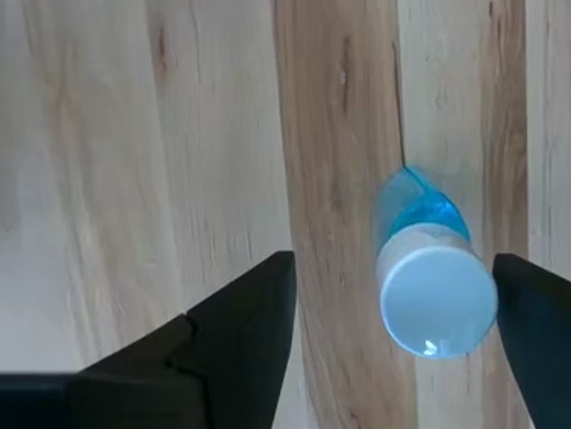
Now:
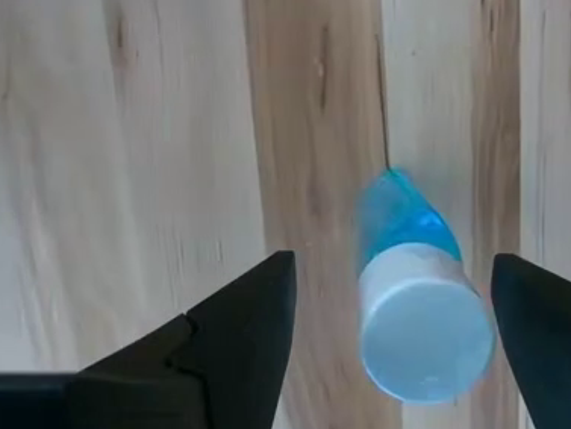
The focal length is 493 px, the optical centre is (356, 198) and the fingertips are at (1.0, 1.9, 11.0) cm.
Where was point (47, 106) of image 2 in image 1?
[96, 110]
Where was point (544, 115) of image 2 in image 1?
[549, 117]
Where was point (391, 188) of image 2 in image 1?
[406, 184]
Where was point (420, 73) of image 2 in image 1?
[433, 78]
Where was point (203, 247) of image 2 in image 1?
[234, 240]
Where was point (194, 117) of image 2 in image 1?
[227, 120]
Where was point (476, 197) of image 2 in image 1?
[486, 194]
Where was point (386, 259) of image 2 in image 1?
[401, 238]
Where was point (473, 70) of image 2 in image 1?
[482, 75]
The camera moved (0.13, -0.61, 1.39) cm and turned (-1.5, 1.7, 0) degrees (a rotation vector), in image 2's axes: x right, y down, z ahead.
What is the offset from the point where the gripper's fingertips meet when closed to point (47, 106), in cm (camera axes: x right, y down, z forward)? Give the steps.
In image 1: (96, 110)
Lens distortion: small
Without the rotation = (96, 110) rotated by (1.5, -1.7, 0) degrees = (76, 95)
Parallax in x = 76 - 47 = 29 px
Pixels from centre = 76 - 356 = -280 px
Depth = (focal length × move right - pixels from centre × move ahead) / parallax = (493 × 0.13 - (-280) × 1.39) / 29 = (64.09 - (-389.2)) / 29 = 453.29 / 29 = 15.6 cm
Right of the camera = (x - centre x) × depth / focal length = (47 - 356) × 15.6 / 493 = -9.8 cm
Down from the camera = (y - centre y) × depth / focal length = (106 - 198) × 15.6 / 493 = -2.9 cm
From the fingertips = (right, down, depth) - fingertips = (-9.8, -2.9, 15.6) - (1.0, 1.9, 11.0) = (-10.8, -4.8, 4.6) cm
Would closing now pinch that exact spot? no
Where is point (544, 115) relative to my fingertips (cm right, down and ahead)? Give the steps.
In image 1: (549, 117)
Lens distortion: small
Without the rotation = (549, 117) rotated by (1.5, -1.7, 0) degrees = (533, 105)
Parallax in x = 533 - 544 = -11 px
Pixels from centre = 533 - 356 = 177 px
Depth = (focal length × move right - pixels from centre × move ahead) / parallax = (493 × 0.13 - 177 × 1.39) / (-11) = (64.09 - 246.03) / (-11) = -181.94 / (-11) = 16.5 cm
Right of the camera = (x - centre x) × depth / focal length = (544 - 356) × 16.5 / 493 = 6.3 cm
Down from the camera = (y - centre y) × depth / focal length = (115 - 198) × 16.5 / 493 = -2.8 cm
From the fingertips = (right, down, depth) - fingertips = (6.3, -2.8, 16.5) - (1.0, 1.9, 11.0) = (5.3, -4.7, 5.5) cm
Would closing now pinch that exact spot? no
